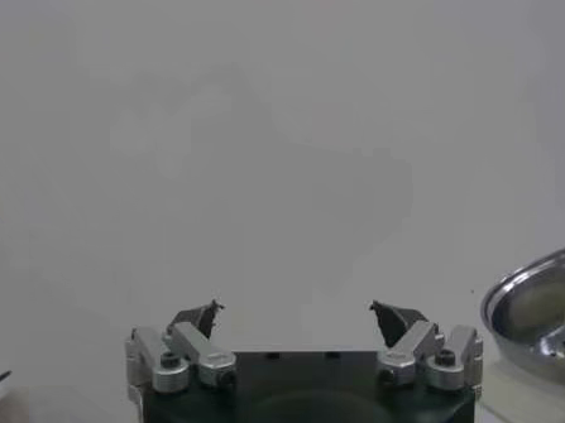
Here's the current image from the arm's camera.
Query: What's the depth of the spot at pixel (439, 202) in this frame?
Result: 67.0 cm
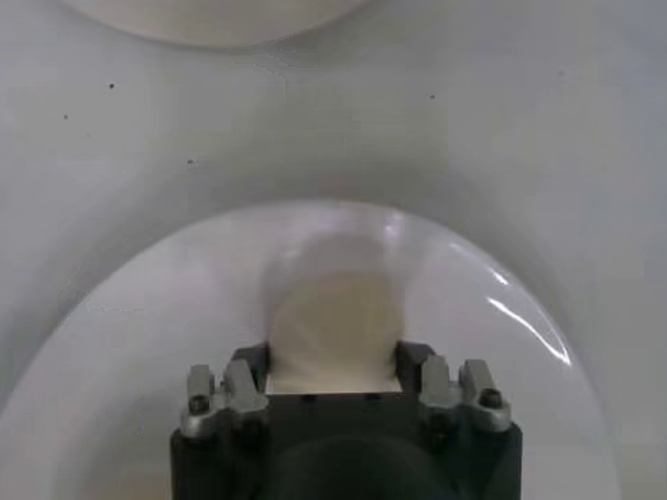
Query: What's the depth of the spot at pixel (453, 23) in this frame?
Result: 29.5 cm
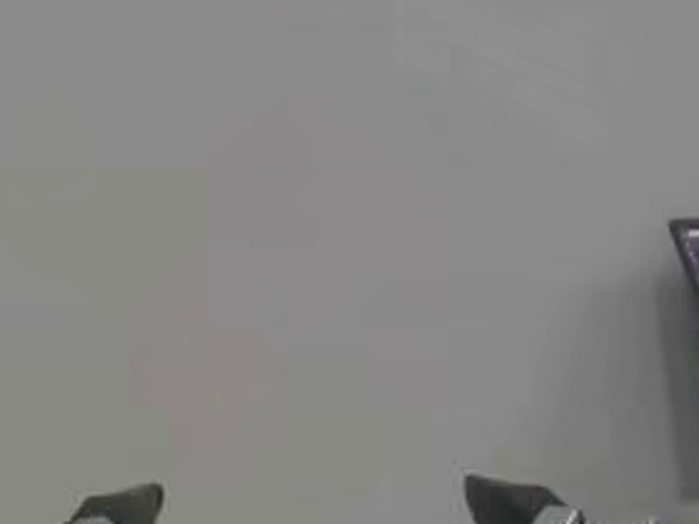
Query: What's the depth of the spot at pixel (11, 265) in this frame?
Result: 62.8 cm
